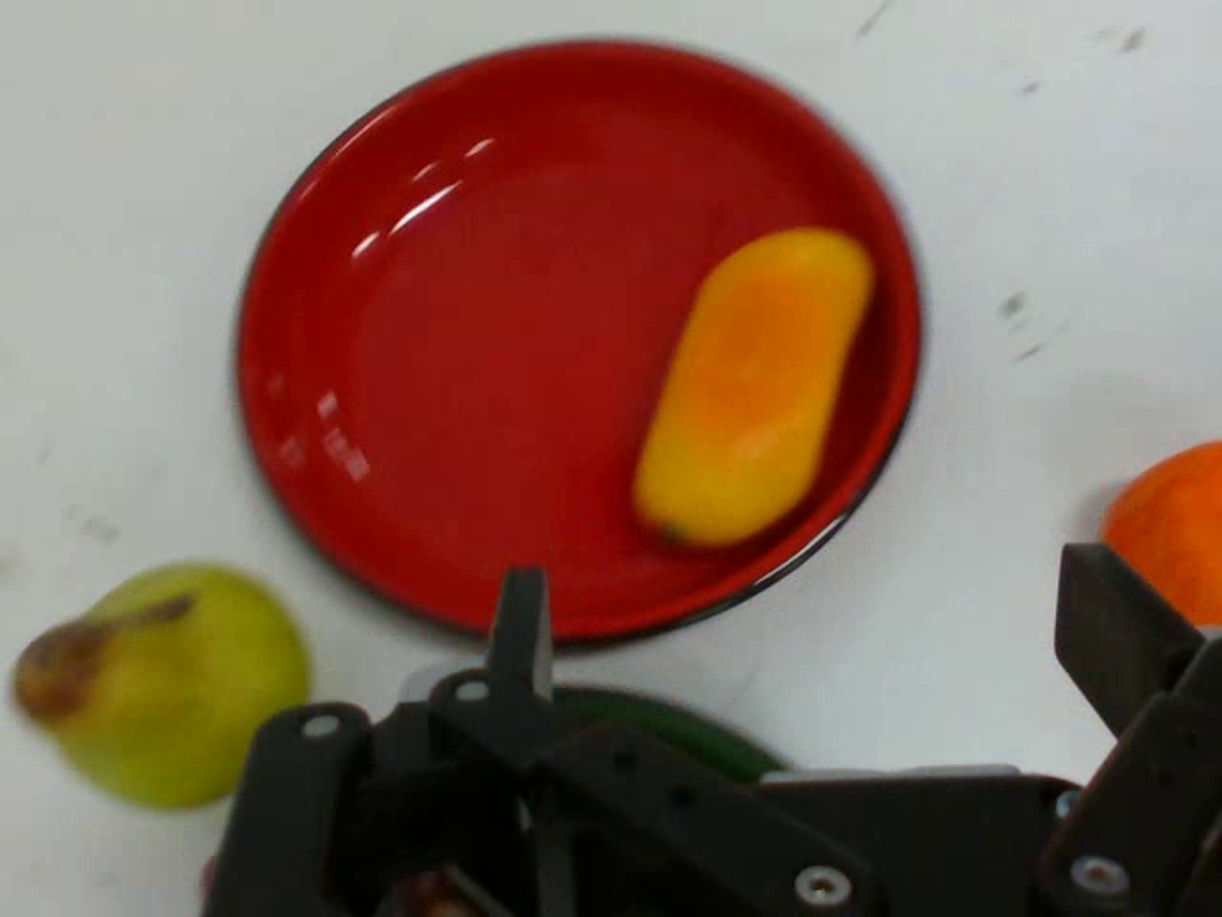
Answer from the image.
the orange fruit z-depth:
34.9cm
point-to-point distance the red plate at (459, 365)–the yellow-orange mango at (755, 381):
12.4cm
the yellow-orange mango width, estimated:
5.4cm
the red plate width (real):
23.4cm
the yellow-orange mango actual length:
11.6cm
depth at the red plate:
43.5cm
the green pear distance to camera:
34.6cm
